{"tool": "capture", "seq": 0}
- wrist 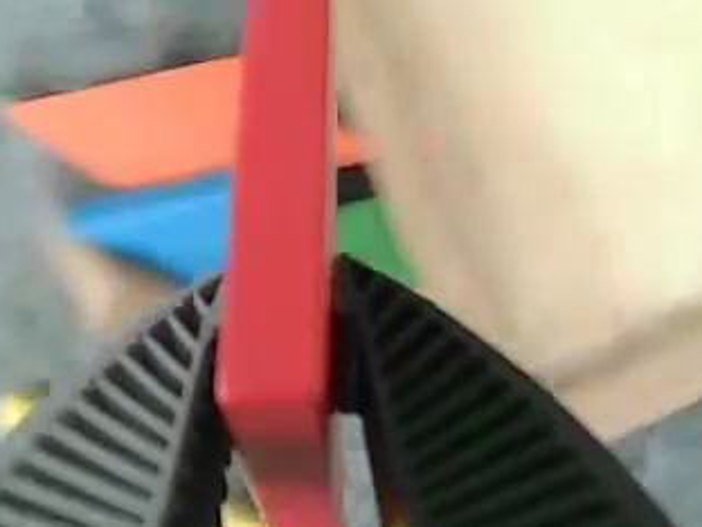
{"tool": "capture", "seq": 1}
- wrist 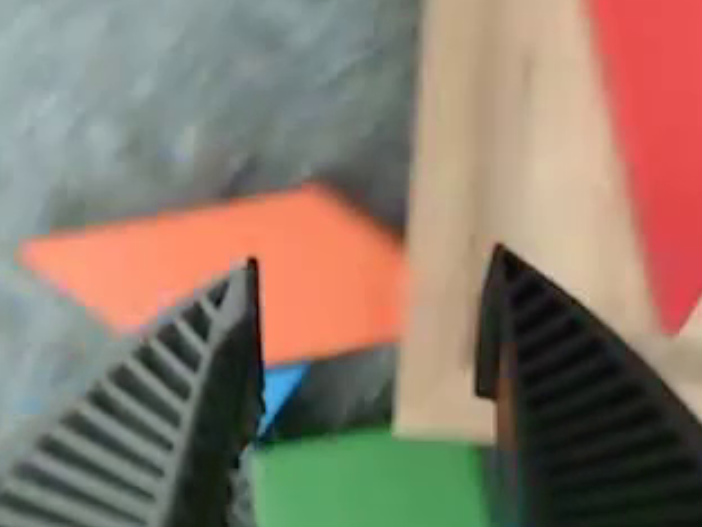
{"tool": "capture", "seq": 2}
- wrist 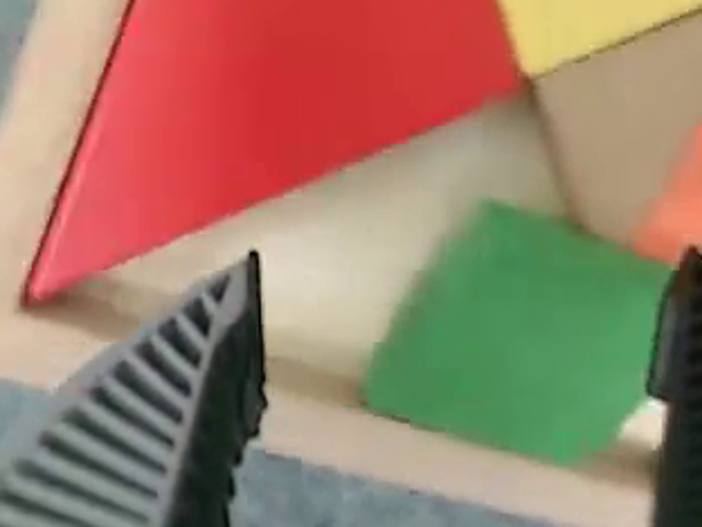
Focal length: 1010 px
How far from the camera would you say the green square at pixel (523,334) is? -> 14.7 cm
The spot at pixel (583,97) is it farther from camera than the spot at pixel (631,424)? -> no
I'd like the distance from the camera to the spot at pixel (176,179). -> 13.1 cm
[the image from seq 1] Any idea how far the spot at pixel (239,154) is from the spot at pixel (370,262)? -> 3.0 cm
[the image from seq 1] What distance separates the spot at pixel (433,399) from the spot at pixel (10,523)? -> 8.0 cm
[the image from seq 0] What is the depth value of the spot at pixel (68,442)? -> 9.4 cm
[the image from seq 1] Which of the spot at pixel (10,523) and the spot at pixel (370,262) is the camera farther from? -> the spot at pixel (370,262)
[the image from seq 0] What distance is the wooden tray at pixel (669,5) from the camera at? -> 19.9 cm
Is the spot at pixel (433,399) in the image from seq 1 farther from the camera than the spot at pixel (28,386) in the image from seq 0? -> no
